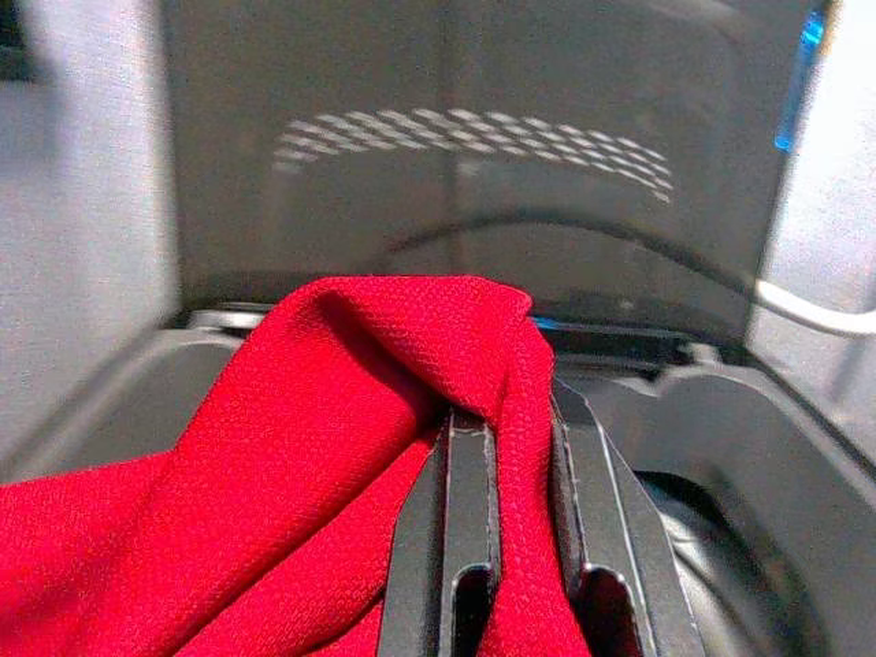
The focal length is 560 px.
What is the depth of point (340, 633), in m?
0.080
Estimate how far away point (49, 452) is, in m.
0.268
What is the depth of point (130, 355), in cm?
36.0
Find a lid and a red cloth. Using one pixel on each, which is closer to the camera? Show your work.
Lid: pixel (572, 151), depth ≈ 37.3 cm
Red cloth: pixel (241, 541), depth ≈ 8.4 cm
Depths: 8.4 < 37.3
Closer: red cloth
